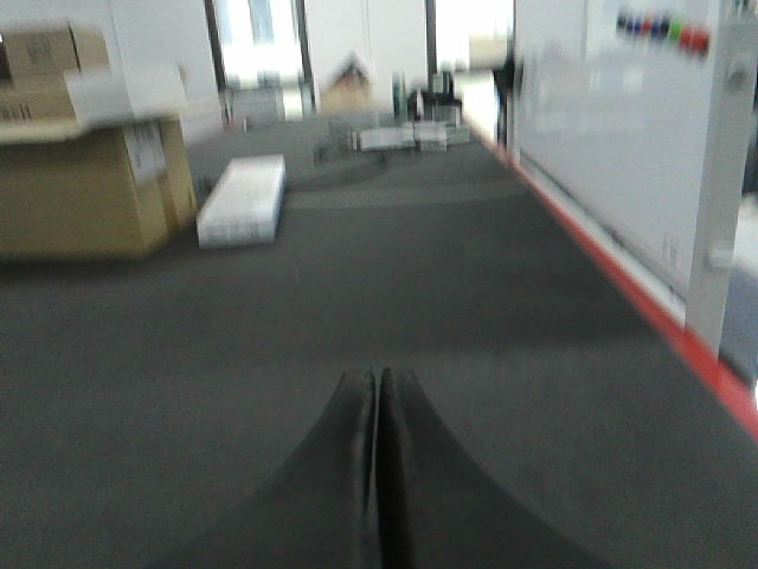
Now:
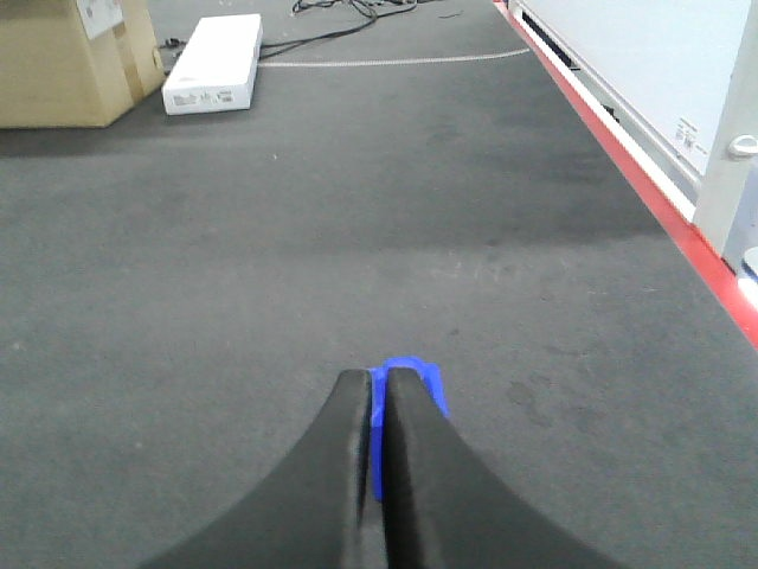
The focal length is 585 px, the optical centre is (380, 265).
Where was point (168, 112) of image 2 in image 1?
[201, 244]
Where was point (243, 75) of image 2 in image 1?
[269, 212]
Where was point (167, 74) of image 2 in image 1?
[202, 210]
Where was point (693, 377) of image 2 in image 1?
[693, 460]
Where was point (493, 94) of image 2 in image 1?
[495, 223]
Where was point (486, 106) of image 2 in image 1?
[488, 233]
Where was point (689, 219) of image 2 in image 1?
[683, 321]
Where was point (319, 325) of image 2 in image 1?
hidden
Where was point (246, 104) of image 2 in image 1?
[272, 235]
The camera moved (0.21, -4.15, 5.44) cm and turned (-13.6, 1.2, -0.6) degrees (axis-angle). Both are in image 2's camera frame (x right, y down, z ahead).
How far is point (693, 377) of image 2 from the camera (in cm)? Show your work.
Match in image 1: (693, 460)
Lens distortion: small
Corrected for the turn = (693, 460) rotated by (13.6, -1.2, 0.6) degrees = (662, 316)
Disparity in y = 316 - 377 = -61 px
Pixels from centre = 316 - 265 = 51 px
Depth = (focal length * move down - pixels from centre * move ahead) / disparity = (585 * (-4.15) - 51 * 5.44) / (-61) = (-2427.75 - 277.44) / (-61) = -2705.19 / (-61) = 44.3 cm
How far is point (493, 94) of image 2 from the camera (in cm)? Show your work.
Match in image 1: (495, 223)
Lens distortion: small
Corrected for the turn = (495, 223) rotated by (13.6, -1.2, 0.6) degrees = (489, 80)
Disparity in y = 80 - 94 = -14 px
Pixels from centre = 80 - 265 = -185 px
Depth = (focal length * move down - pixels from centre * move ahead) / disparity = (585 * (-4.15) - (-185) * 5.44) / (-14) = (-2427.75 - (-1006.4)) / (-14) = -1421.35 / (-14) = 101.5 cm
